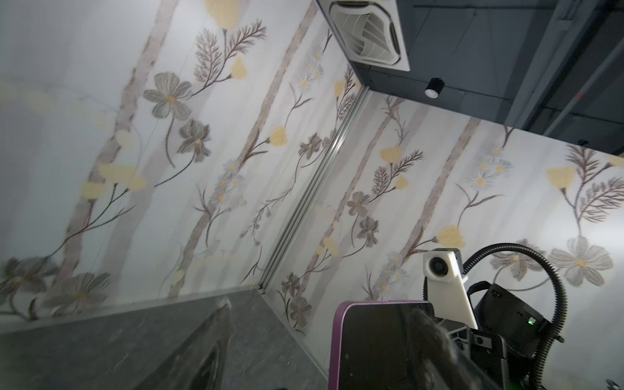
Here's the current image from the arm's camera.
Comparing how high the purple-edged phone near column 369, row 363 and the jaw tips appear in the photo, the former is lower.
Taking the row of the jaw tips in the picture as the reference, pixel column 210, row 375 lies below it.
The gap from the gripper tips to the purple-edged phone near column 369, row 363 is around 0.08 metres.
